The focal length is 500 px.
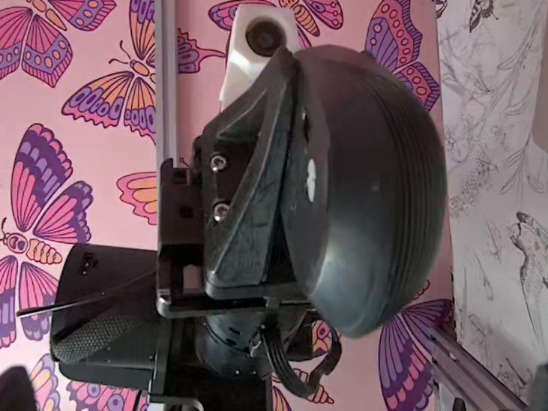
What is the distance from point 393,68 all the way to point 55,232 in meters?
0.559

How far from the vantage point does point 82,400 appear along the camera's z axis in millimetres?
789

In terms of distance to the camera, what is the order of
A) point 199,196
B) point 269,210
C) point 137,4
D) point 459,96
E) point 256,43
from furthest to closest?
point 137,4
point 459,96
point 256,43
point 199,196
point 269,210

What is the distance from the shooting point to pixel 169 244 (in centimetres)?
21.4

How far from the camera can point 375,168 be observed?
10.7 centimetres

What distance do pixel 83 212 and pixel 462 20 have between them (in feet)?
1.914

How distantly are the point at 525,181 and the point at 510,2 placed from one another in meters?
0.166

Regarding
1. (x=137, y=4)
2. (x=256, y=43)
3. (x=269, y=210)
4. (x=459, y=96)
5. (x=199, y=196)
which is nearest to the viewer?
(x=269, y=210)

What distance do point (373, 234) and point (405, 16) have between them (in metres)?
0.728

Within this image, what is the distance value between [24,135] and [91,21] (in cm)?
18.8

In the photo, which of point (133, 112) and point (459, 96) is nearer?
point (459, 96)

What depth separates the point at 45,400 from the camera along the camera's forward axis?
0.788 metres

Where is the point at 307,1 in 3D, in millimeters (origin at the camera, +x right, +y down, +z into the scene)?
(52, -297, 746)

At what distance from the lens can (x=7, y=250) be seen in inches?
30.35

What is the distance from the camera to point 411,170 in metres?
0.106

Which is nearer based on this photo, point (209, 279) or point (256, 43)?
point (209, 279)

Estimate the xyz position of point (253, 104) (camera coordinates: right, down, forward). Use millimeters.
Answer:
(-7, -35, 180)

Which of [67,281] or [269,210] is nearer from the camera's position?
[269,210]

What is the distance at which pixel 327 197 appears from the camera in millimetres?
111

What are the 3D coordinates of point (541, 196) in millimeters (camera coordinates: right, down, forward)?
(243, -10, 462)

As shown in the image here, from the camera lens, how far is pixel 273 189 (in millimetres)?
165

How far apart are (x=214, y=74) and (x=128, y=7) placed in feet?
0.535

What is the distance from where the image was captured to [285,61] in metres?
0.154
